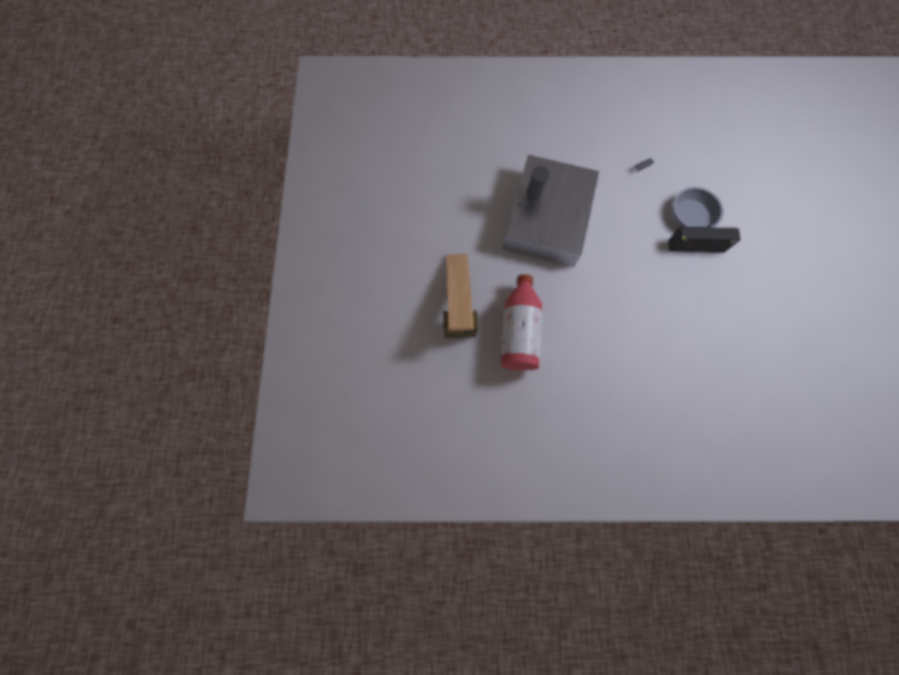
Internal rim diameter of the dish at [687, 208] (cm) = 8.6 cm
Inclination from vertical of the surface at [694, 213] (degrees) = 90 deg
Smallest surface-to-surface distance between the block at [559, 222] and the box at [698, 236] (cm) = 16.5 cm
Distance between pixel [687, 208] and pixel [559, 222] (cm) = 28.4 cm
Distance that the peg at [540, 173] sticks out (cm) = 5.8 cm
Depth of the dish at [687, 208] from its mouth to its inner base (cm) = 2.7 cm
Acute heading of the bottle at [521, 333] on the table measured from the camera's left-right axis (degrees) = 84 deg
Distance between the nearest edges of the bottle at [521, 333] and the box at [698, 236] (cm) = 28.2 cm
